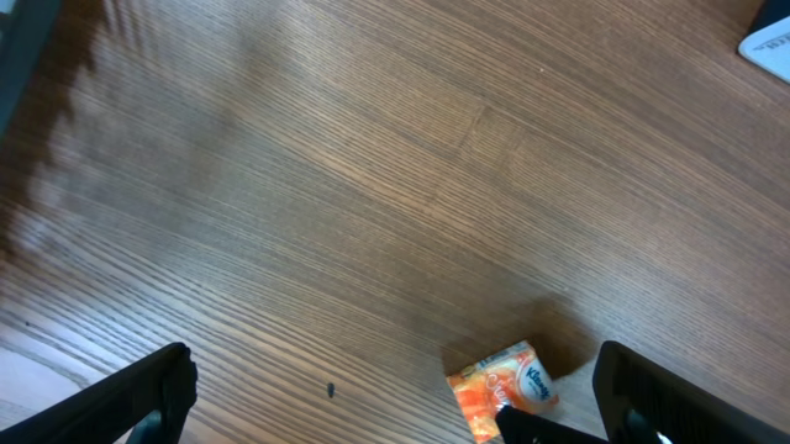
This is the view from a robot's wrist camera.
How much do the fingers need to go left or right to get in line with the red packet seen at 506,381?
A. right 8.6 cm
B. left 8.6 cm
=> A
Give the along-axis distance from the fingertip plane to the red packet seen at 506,381.
A. 29.3 cm
B. 15.1 cm
C. 56.8 cm
=> B
how far up or down should you move the gripper, in its own frame, to line up on the red packet seen at 506,381?
A. up 17.3 cm
B. down 17.3 cm
=> B
